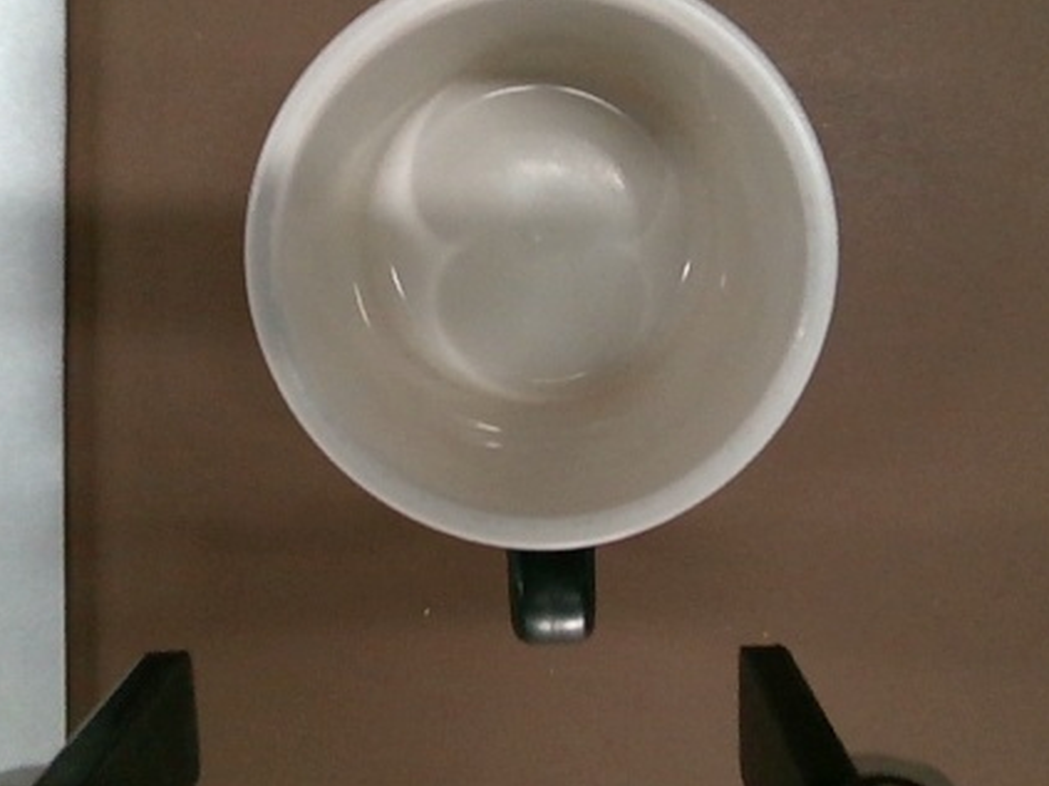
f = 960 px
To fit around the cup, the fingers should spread 9.5 cm.
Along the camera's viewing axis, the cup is 23.3 cm out.
